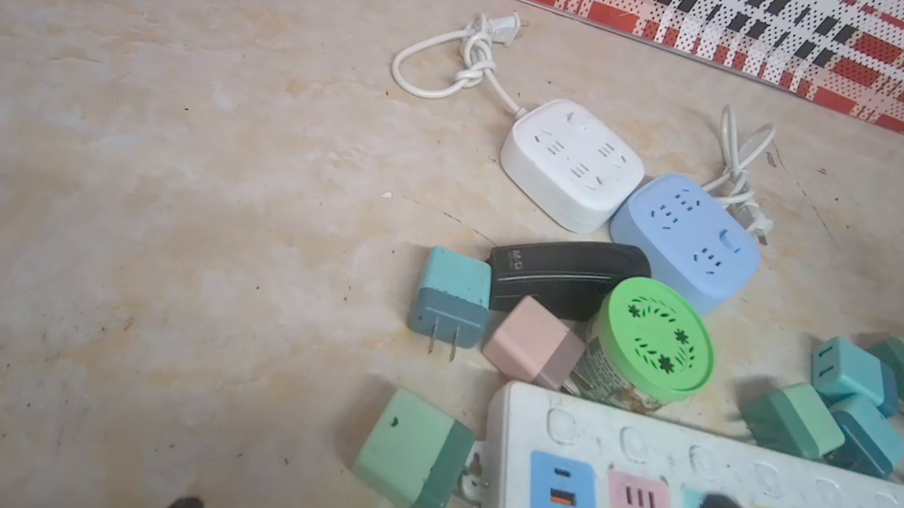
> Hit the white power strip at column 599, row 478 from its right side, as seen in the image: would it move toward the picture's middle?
Yes
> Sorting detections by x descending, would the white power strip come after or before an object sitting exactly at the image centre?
Before
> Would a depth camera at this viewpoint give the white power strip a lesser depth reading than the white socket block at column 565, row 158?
Yes
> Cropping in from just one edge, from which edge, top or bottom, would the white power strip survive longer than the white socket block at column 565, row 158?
Top
